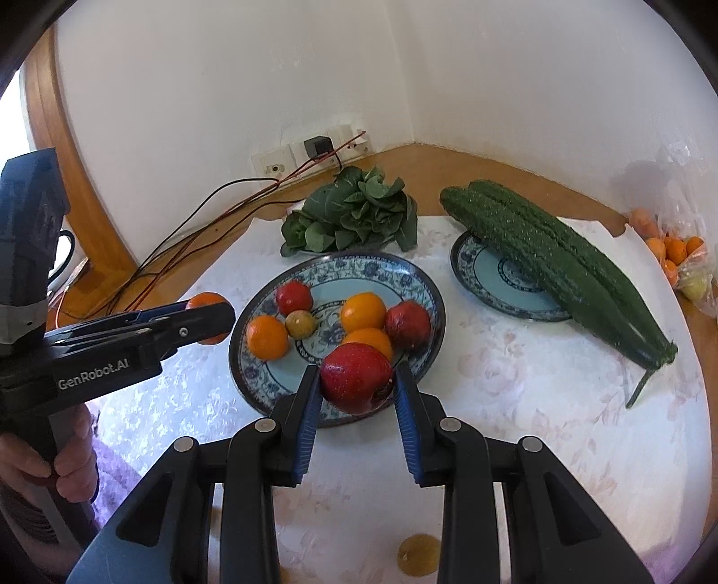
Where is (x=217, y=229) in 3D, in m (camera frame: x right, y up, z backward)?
(-0.281, 0.143, -0.486)

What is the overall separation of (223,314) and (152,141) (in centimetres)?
50.7

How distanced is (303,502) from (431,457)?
11.6 centimetres

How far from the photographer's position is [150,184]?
0.41 metres

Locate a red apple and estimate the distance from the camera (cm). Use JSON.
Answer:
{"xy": [356, 377], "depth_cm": 10.5}

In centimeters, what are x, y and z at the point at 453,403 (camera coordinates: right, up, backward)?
(6.1, -6.5, -16.3)

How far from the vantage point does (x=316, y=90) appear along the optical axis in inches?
18.49

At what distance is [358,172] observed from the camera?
0.875ft

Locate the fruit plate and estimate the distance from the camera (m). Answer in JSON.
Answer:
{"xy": [340, 269], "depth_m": 0.272}

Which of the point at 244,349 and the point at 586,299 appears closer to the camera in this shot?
the point at 586,299

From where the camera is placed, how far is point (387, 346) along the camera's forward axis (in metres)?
0.17

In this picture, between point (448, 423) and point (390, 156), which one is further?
point (390, 156)

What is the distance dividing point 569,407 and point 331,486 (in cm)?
16.1

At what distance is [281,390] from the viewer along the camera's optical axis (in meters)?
0.19

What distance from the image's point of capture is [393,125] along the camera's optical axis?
599 millimetres

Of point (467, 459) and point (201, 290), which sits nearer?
point (467, 459)

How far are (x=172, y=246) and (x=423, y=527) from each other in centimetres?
62.9

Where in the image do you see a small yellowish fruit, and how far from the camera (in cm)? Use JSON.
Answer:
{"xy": [300, 324], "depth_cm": 21.0}

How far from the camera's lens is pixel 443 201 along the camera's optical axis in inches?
11.25

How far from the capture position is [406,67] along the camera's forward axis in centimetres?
49.3
